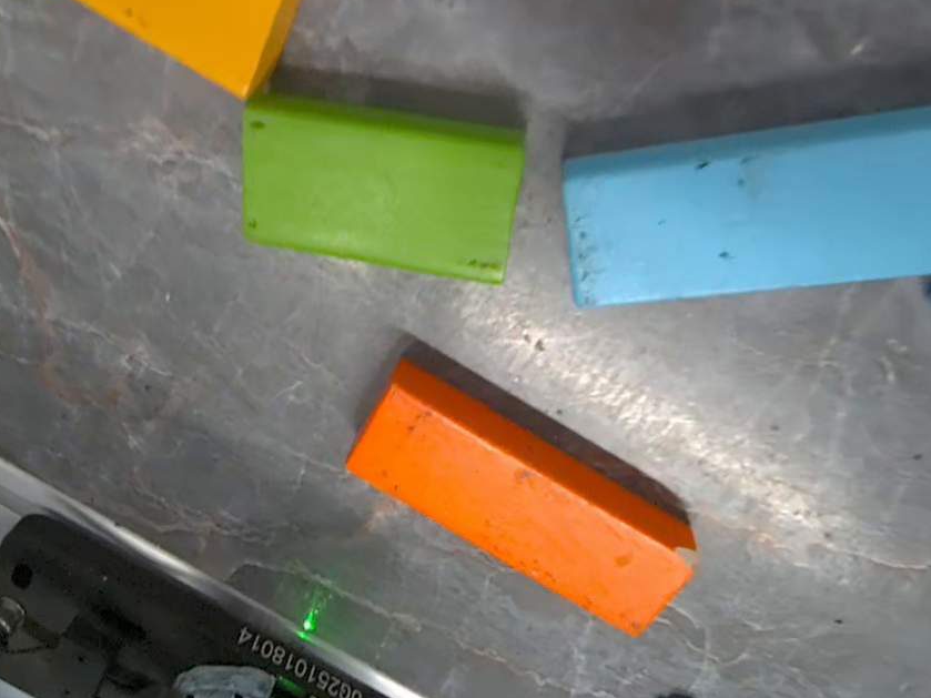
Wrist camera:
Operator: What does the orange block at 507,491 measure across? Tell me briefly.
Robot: Around 1.3 inches across.
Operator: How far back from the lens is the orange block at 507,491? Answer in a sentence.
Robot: It's roughly 7.4 inches from the lens.
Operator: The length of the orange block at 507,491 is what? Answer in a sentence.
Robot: I make the orange block at 507,491 about 3.5 inches.
